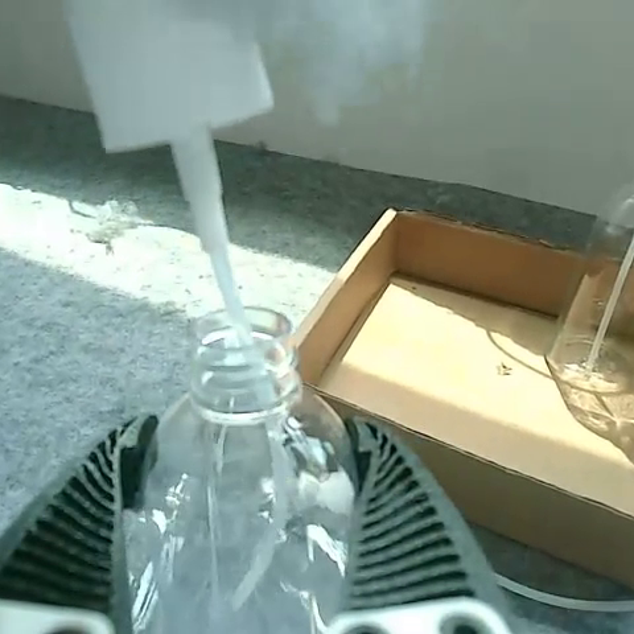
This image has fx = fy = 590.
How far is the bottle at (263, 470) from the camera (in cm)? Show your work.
Actual size ≈ 4.1 cm
Endpoints: (144, 470), (354, 470)
Size in the image = 354 - 144 = 210 px
Distance from the camera = focal length * actual size / size in the image = 590 * 4.1 / 210 = 11.5 cm
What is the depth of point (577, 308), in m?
0.277
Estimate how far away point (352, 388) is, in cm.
28.3
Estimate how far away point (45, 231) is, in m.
0.395
